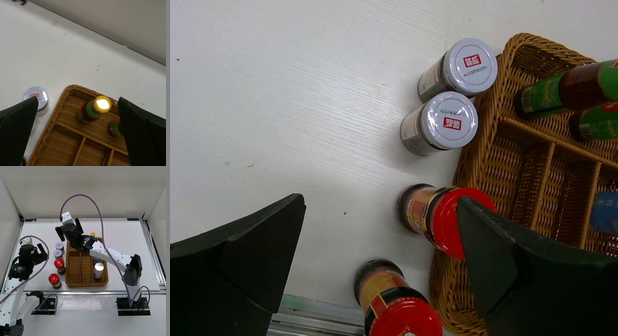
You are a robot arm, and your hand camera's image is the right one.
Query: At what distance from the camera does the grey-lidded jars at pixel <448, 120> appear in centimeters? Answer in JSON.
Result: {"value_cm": 29}
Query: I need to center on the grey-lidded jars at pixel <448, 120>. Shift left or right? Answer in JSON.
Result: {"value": "right"}
